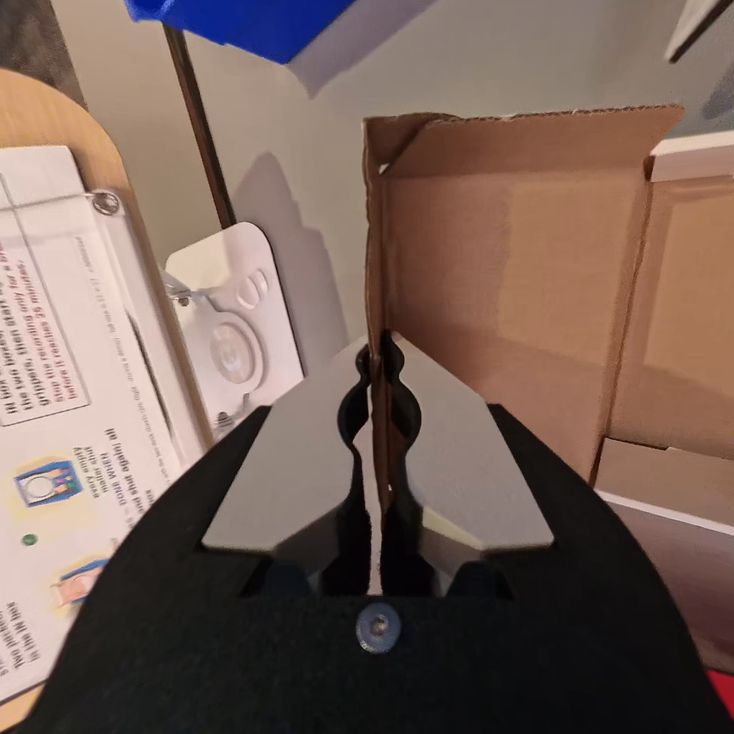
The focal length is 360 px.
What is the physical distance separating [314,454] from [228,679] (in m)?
0.042

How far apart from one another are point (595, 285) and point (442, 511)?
0.442 ft

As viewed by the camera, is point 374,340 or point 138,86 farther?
point 138,86

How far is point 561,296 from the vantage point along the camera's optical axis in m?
0.155

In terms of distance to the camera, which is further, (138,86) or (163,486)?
(138,86)

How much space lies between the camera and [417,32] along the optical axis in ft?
0.717

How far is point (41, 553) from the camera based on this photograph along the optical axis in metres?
0.213

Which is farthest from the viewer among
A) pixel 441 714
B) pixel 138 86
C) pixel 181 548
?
pixel 138 86

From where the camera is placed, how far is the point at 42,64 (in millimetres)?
1581

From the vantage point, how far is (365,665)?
45 millimetres

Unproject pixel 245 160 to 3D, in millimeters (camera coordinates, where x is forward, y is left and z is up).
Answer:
(316, 100, 173)

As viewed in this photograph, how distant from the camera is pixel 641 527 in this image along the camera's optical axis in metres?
0.217

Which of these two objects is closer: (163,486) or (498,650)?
(498,650)

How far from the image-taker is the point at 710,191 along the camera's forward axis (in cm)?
16.2

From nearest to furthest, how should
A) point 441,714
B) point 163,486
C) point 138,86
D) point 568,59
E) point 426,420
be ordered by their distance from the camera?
point 441,714, point 426,420, point 568,59, point 163,486, point 138,86

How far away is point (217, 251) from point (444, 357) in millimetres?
282

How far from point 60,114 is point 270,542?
0.883 feet

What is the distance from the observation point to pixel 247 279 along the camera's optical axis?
345 mm

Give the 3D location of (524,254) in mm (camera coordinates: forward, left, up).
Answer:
(152, -67, 47)

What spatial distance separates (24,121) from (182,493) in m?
0.248

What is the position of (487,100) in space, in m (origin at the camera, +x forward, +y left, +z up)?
(0.207, -0.069, 0.151)

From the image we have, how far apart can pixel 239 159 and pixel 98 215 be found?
0.154 m

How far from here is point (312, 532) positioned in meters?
0.066
